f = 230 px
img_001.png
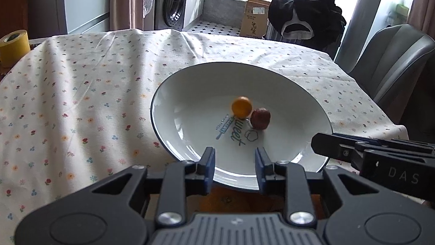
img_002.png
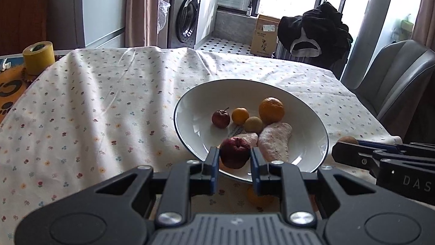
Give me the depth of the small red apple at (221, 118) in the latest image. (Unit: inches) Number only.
12
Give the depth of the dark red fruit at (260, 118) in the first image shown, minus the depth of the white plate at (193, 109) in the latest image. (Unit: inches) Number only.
-2
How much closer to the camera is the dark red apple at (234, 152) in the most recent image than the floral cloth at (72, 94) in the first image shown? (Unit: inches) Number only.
4
